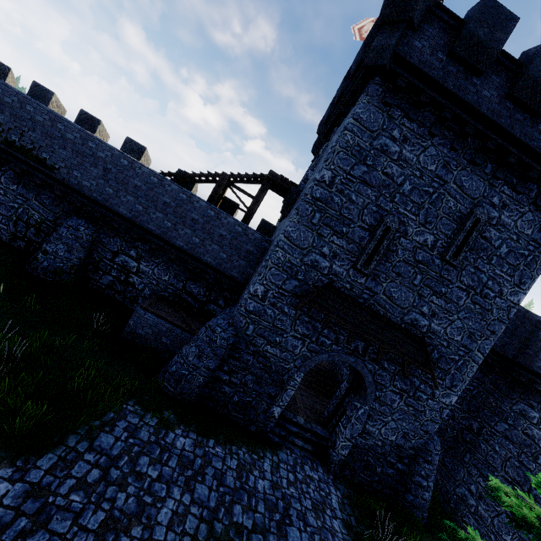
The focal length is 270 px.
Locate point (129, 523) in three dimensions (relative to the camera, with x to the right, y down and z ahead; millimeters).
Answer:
(-2872, 5166, 5520)

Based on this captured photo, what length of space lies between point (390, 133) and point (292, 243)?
17.7 feet

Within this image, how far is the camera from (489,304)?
10859 millimetres

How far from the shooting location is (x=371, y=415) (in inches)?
439

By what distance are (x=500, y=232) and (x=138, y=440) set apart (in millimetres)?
14289

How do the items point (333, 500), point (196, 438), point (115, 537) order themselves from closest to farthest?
point (115, 537)
point (196, 438)
point (333, 500)

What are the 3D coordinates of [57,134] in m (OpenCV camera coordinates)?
(-9.63, -6.15, 12.26)

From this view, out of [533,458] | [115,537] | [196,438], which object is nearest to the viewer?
[115,537]

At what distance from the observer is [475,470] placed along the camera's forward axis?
13.2 m

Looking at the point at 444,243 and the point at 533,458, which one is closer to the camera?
the point at 444,243

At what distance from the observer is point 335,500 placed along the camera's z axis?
372 inches

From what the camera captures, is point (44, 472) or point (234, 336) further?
point (234, 336)

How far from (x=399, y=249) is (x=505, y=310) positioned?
5160 mm

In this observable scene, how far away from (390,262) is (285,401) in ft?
22.5

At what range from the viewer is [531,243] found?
35.0 feet

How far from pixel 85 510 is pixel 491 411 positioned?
57.3 ft

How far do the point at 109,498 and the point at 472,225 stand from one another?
1379 cm

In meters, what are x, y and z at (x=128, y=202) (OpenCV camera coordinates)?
(-6.67, -3.20, 12.73)

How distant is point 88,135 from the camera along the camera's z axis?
12320mm

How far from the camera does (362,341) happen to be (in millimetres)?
10781

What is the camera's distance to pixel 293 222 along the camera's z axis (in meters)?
10.2

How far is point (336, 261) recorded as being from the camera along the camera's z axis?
10375 millimetres
